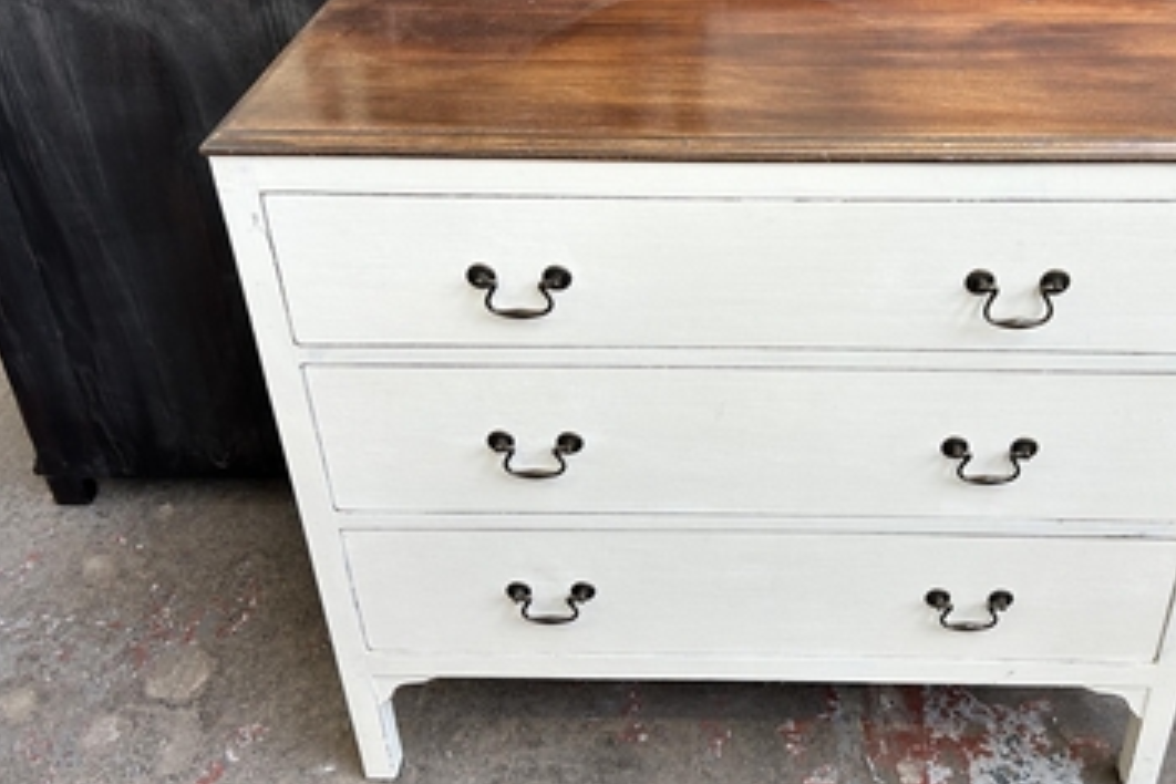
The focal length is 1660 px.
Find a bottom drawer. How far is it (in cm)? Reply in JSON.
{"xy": [759, 596], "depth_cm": 162.7}
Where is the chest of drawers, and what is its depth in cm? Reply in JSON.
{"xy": [769, 330], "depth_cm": 146.3}
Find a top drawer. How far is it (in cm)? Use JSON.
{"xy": [765, 274], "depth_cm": 143.6}
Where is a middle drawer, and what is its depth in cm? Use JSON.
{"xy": [765, 440], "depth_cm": 152.5}
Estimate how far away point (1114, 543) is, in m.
1.57
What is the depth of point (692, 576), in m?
1.61
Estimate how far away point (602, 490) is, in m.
1.56
